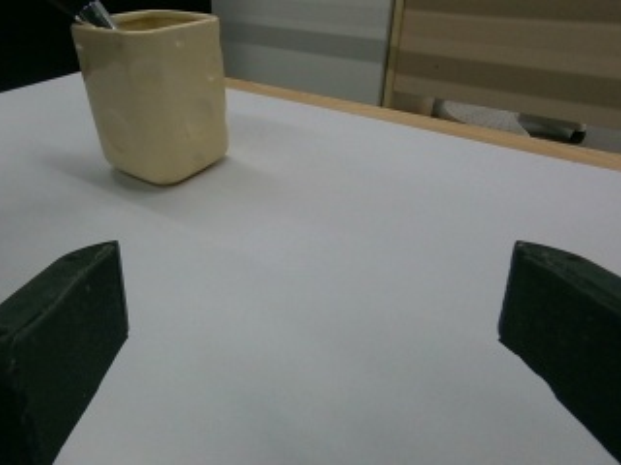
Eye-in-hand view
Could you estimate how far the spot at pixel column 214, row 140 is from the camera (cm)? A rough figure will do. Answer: The spot at pixel column 214, row 140 sits about 32 centimetres away.
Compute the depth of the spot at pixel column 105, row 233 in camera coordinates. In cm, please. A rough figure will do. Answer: 26 centimetres.
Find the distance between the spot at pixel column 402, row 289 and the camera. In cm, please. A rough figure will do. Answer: Depth: 23 centimetres.
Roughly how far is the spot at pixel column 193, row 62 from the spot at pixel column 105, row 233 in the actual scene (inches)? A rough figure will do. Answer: Just about 5 inches.
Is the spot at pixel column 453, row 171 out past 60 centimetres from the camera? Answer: No.
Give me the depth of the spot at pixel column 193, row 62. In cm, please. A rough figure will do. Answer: The spot at pixel column 193, row 62 sits about 28 centimetres away.
